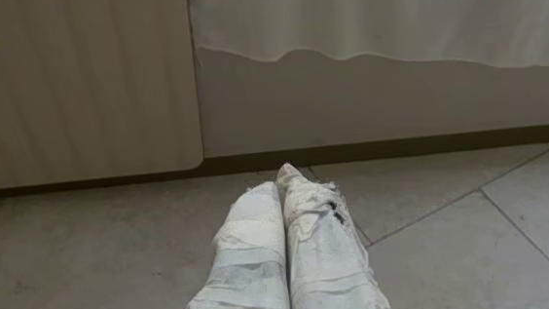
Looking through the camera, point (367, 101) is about 84.5 centimeters away.
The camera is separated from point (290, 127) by 86.5 centimeters.
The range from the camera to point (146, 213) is 88.3 centimeters.
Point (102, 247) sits 84.4 centimeters from the camera.
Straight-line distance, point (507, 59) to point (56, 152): 57.8 centimeters.
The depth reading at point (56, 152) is 81.3 centimeters.
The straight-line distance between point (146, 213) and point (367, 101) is 34.2 centimeters.
